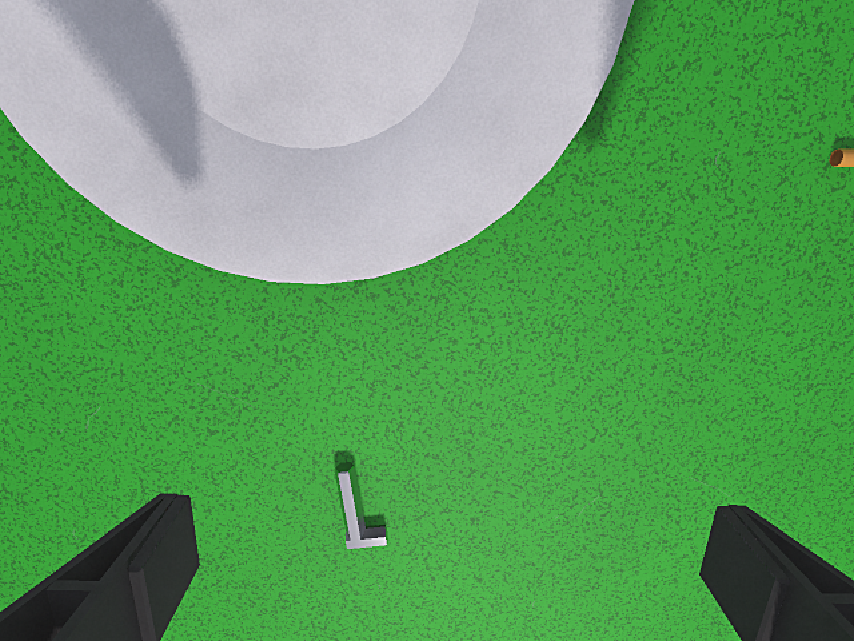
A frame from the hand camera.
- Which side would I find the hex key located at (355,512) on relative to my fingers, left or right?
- Left
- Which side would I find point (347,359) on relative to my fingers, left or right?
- Left
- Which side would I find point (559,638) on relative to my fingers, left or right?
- Right
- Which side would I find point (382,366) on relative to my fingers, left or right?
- Left
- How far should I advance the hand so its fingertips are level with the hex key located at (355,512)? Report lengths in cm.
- 7.5 centimeters
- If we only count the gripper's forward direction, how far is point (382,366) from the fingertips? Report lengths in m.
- 0.080 meters
